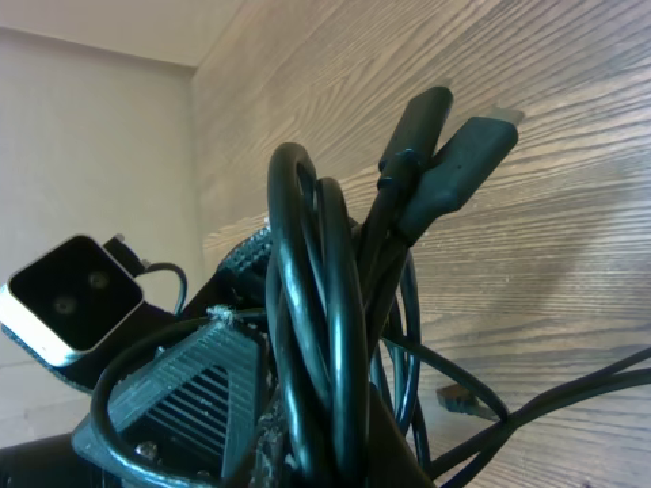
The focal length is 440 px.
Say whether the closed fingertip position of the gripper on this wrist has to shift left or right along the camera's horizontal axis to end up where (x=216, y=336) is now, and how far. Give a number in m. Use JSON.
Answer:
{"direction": "left", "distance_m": 0.035}

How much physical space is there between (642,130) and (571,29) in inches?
3.60

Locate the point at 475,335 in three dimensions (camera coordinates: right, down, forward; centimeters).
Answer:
(13.3, 8.1, 38.5)

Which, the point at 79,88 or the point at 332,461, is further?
the point at 79,88

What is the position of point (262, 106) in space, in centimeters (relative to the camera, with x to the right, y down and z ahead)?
(-10.3, -22.8, 73.1)

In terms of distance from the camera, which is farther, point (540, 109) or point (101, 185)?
point (101, 185)

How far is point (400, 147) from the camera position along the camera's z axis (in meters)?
0.106

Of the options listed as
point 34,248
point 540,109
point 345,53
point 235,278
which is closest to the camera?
point 235,278

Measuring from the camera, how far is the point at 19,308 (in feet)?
0.575

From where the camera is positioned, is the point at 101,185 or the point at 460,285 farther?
the point at 101,185

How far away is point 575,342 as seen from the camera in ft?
1.018

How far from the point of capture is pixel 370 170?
0.499 m

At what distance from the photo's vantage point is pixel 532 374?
34.0cm

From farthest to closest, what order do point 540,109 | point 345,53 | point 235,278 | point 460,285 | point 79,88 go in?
point 79,88 → point 345,53 → point 460,285 → point 540,109 → point 235,278

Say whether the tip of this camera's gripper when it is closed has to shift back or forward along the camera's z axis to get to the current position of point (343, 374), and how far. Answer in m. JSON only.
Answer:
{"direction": "back", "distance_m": 0.030}

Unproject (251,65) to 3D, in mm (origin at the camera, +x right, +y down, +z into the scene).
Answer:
(-126, -308, 762)

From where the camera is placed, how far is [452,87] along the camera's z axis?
0.395 metres

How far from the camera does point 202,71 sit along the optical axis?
0.979m

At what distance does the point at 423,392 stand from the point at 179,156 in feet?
2.634

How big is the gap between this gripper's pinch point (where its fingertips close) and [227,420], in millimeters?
59

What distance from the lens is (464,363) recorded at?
1.301ft

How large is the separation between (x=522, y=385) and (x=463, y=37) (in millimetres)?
302

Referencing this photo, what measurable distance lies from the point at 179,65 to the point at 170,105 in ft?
0.295

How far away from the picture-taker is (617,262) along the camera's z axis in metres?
0.284

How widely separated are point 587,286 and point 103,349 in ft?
0.985

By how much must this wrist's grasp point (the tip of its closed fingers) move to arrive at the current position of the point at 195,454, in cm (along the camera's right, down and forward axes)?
(-4.7, 3.6, 5.4)

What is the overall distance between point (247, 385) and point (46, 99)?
99.6 cm
